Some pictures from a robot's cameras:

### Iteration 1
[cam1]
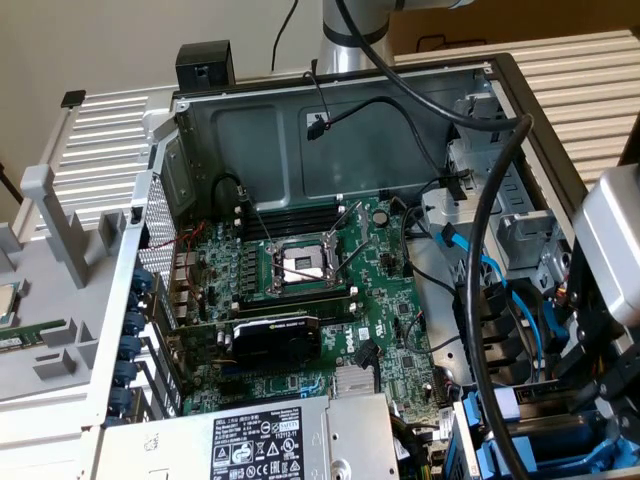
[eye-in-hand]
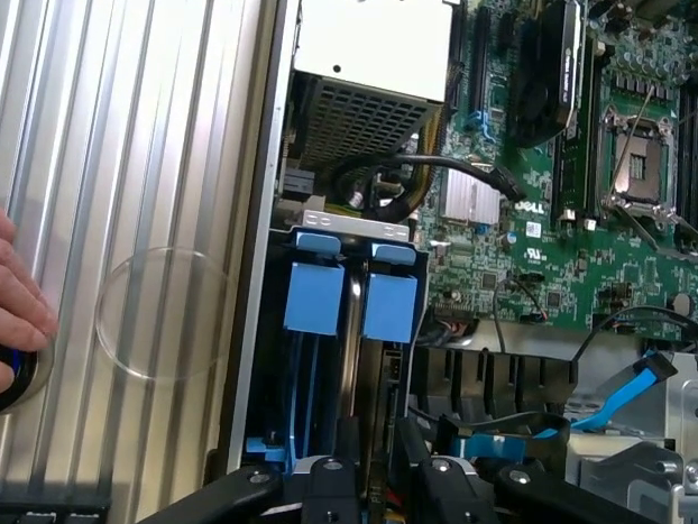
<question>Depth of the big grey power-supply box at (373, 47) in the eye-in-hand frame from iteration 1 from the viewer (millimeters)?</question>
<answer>176 millimetres</answer>
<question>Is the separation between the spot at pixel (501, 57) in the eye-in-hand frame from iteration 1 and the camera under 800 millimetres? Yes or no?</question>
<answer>yes</answer>

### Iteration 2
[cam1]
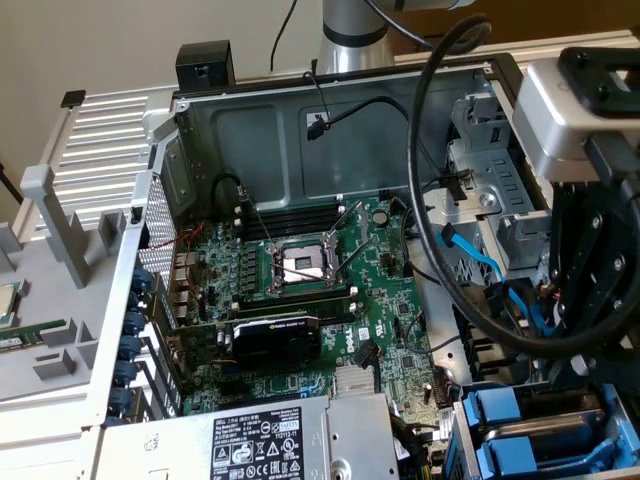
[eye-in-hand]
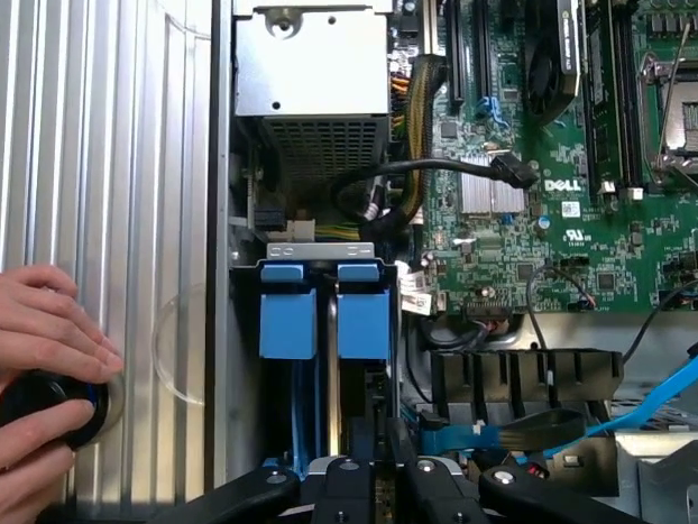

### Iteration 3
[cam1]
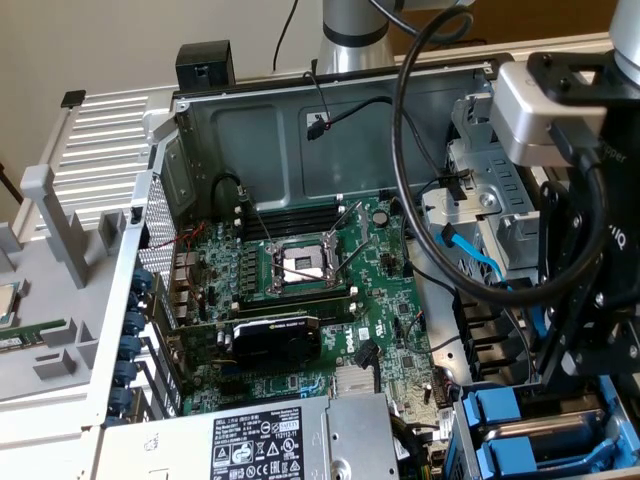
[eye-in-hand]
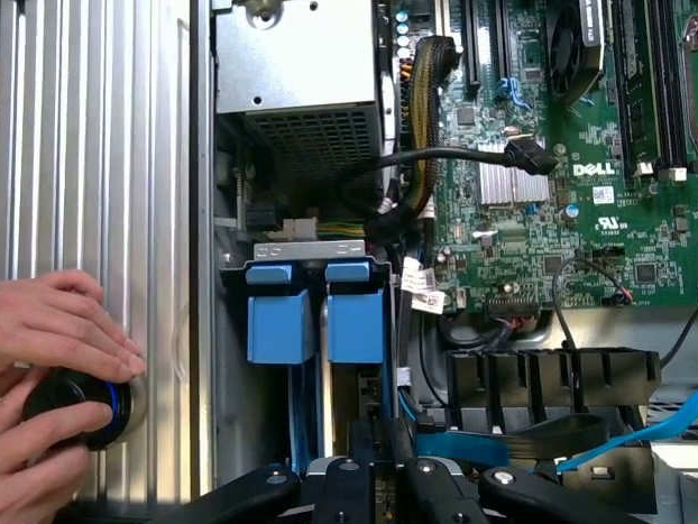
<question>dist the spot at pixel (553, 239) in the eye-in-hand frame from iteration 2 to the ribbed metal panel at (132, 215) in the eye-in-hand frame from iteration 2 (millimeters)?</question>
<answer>325 millimetres</answer>
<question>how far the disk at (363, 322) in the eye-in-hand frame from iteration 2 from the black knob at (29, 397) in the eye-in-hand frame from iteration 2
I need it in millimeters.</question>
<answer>244 millimetres</answer>
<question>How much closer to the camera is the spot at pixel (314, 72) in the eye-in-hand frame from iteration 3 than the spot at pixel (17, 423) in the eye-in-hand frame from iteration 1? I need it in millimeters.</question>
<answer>114 millimetres</answer>
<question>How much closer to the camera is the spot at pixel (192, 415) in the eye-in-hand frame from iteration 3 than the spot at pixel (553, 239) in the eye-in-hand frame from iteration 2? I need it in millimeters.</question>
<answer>165 millimetres</answer>
